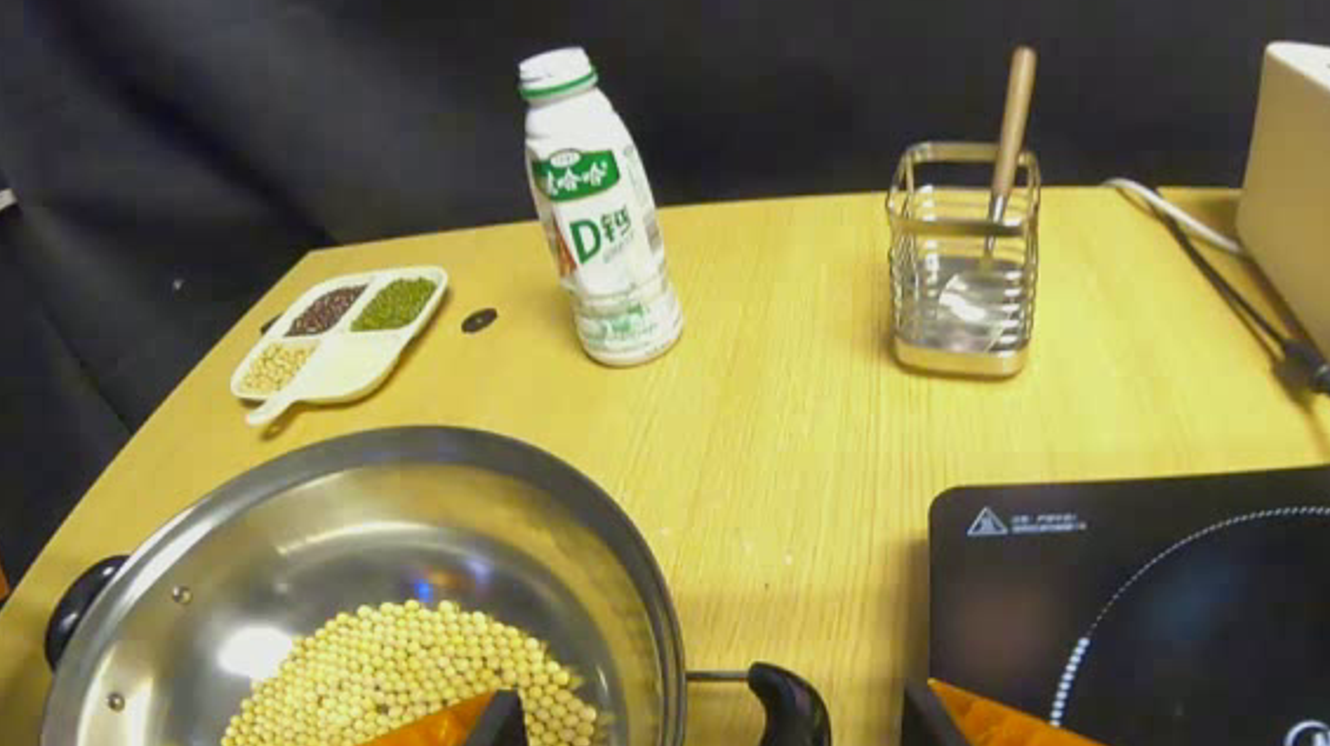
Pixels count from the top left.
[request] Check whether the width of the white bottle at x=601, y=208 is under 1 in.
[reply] No
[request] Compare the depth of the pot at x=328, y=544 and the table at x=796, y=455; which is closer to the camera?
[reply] The pot
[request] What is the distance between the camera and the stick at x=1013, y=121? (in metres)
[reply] 0.392 m
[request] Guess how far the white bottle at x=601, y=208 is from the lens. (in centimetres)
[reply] 40.5 cm
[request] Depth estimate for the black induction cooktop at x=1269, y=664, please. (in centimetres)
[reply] 19.6 cm
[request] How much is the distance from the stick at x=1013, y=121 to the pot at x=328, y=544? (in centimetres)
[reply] 45.8 cm
